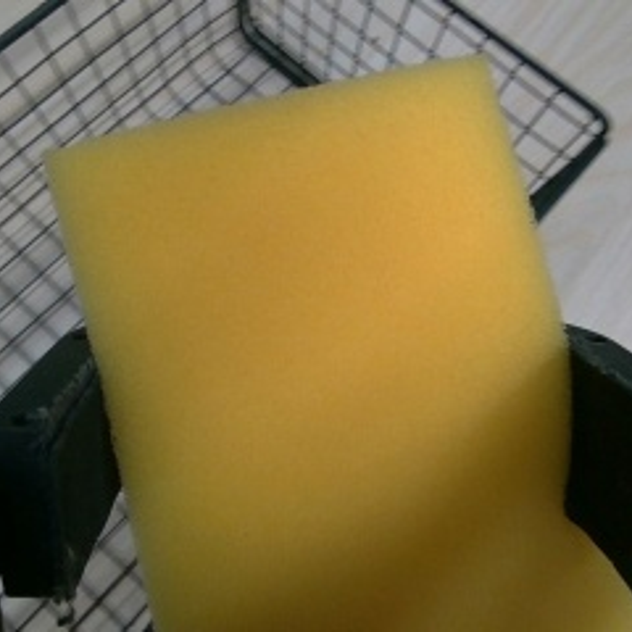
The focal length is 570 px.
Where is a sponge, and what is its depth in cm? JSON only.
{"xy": [314, 356], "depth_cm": 7.7}
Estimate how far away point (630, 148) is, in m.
0.246
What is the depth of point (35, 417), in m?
0.067
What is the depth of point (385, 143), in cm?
7.8
